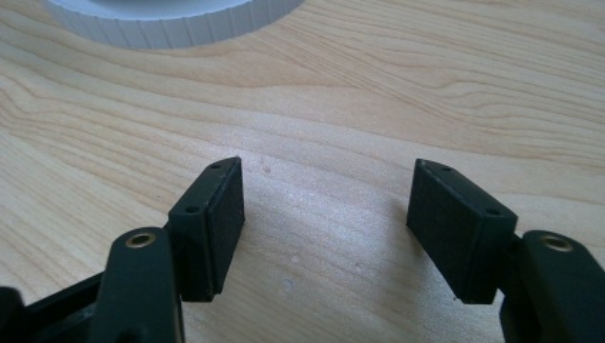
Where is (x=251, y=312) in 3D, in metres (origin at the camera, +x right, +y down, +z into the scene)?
(-0.015, 0.042, 0.093)

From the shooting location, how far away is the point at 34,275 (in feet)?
0.319

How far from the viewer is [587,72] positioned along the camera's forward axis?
0.142 meters

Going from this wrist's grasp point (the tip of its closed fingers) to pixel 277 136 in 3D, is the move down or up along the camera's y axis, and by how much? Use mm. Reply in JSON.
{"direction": "up", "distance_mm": 22}

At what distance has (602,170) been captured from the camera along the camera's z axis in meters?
0.117

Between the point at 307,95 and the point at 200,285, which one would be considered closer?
the point at 200,285

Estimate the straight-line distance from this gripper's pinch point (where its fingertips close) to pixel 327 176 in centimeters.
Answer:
0.7

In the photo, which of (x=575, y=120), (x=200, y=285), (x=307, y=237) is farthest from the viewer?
(x=575, y=120)

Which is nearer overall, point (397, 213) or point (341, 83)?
point (397, 213)

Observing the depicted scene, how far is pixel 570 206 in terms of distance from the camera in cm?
11.0

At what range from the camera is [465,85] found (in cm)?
13.8

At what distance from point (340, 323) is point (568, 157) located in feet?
0.358

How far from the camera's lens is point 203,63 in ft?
0.468

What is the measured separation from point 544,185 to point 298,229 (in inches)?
3.64

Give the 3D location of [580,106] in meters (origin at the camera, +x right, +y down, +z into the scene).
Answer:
(0.120, -0.028, 0.132)

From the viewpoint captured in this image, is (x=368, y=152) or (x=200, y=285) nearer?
(x=200, y=285)

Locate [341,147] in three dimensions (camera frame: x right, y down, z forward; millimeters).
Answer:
(16, -10, 121)

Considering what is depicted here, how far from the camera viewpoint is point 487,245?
0.218 ft

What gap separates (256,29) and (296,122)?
6.1 cm

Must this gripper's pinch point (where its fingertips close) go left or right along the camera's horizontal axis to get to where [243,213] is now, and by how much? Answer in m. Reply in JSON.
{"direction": "left", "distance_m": 0.029}

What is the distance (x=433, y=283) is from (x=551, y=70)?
0.120 metres

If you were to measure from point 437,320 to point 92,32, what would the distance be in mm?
186

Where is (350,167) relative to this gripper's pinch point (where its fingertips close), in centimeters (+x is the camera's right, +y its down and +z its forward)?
(0.9, -1.0, 0.4)

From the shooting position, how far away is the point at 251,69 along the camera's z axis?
141 millimetres

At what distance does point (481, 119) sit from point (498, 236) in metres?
0.080

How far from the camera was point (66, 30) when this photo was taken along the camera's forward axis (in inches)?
6.06

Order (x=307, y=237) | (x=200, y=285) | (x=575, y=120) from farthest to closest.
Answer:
(x=575, y=120), (x=307, y=237), (x=200, y=285)
